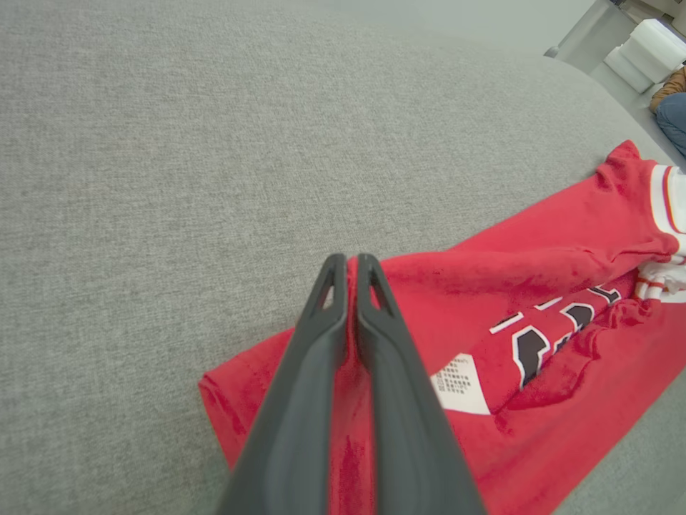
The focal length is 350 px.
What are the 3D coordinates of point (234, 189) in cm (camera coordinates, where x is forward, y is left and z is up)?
(17.4, 5.5, 3.5)

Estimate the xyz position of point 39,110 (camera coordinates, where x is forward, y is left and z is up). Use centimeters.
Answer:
(15.7, 14.5, 7.0)

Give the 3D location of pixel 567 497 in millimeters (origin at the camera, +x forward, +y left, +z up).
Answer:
(176, -115, -123)

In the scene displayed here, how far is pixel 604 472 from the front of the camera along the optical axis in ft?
0.628

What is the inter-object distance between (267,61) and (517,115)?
0.781ft

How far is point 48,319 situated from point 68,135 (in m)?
0.089

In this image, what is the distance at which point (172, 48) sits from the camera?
20.9 cm

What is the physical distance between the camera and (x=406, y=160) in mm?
230

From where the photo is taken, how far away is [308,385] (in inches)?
2.66

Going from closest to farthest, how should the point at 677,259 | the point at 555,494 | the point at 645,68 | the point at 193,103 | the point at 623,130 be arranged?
the point at 555,494 < the point at 193,103 < the point at 677,259 < the point at 623,130 < the point at 645,68

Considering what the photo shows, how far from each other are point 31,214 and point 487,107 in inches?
13.17

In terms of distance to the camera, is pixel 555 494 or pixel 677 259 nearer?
pixel 555 494

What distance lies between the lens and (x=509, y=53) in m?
0.427

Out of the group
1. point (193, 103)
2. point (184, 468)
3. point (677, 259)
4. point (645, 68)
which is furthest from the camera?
point (645, 68)

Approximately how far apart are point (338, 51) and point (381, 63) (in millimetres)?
39

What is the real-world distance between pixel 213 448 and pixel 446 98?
297 millimetres

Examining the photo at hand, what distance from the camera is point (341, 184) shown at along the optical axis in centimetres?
20.0

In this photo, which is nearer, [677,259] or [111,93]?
[111,93]

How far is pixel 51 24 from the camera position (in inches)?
7.36

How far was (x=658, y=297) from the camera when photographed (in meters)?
0.242

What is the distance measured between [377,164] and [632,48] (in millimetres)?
2359

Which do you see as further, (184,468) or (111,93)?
(111,93)

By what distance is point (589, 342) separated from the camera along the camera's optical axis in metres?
0.203
